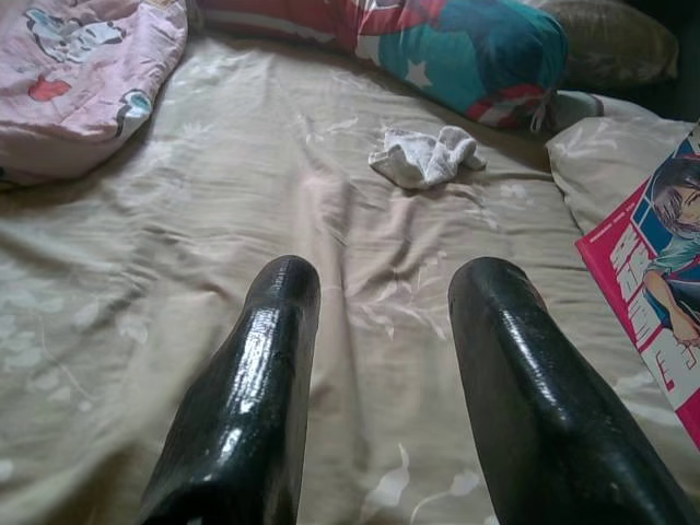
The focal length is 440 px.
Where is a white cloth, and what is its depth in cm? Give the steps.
Pixel: (427, 156)
Endpoints: (368, 161), (477, 155)
Apparent size = √((477 - 368)² + (161 - 155)²) = 109 px
Real size ≈ 18.3 cm
Distance = focal length · real size / apparent size = 440 · 18.3 / 109 = 73.9 cm
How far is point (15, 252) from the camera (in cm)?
44.8
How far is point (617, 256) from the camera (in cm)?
34.0
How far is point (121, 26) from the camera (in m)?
0.877
